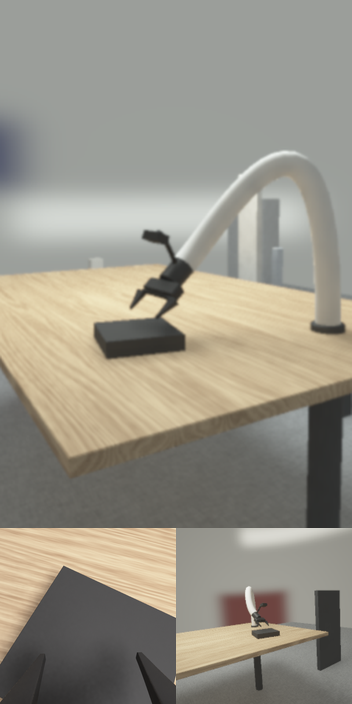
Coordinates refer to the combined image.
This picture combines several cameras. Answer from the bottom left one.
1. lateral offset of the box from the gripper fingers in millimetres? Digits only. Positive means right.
4
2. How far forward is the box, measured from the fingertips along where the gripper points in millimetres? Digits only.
35
